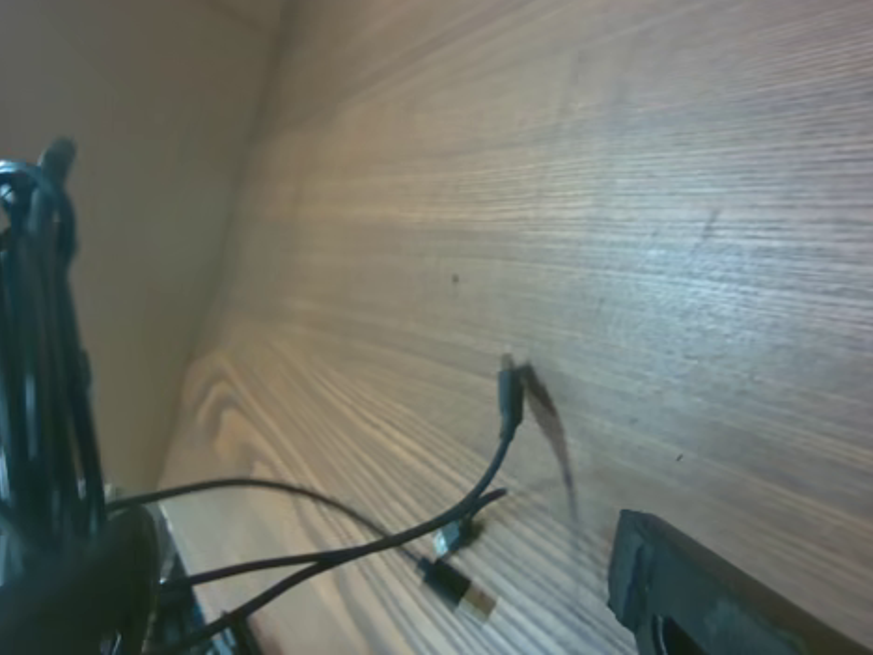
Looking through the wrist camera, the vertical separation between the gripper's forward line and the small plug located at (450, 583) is 7.3 inches down.
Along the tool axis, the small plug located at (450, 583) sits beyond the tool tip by 6.2 inches.
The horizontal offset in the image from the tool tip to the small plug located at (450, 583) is 1.1 inches right.
